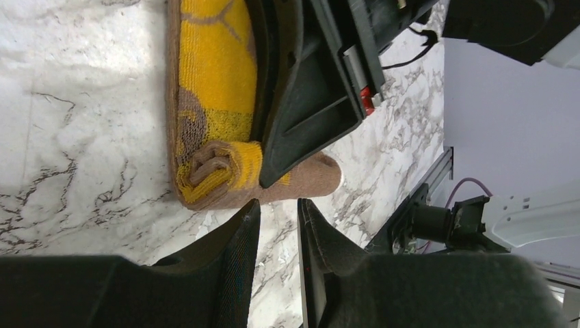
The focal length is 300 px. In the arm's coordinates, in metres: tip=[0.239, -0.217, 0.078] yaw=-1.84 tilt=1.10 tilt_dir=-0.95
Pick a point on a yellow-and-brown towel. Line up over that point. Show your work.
Yellow-and-brown towel: pixel (214, 155)
Going straight down, the gripper lands at: (232, 195)
Error right in the picture ≈ -0.003 m
Error up in the picture ≈ 0.023 m
Picture right, in the arm's axes = (cos(yaw), sin(yaw)) = (cos(-1.84), sin(-1.84)) = (-0.266, -0.964)
Picture up, in the arm's axes = (-sin(yaw), cos(yaw)) = (0.964, -0.266)
Move = error right * picture right + error up * picture up = -0.003 * (-0.266, -0.964) + 0.023 * (0.964, -0.266) = (0.023, -0.003) m
Goal = tip + move = (0.239, -0.217) + (0.023, -0.003) = (0.262, -0.220) m
Length of the move = sqrt(0.023^2 + (-0.003)^2) = 0.023 m
Lined up to begin with (within 0.02 m)? 0.023 >= 0.02, so no
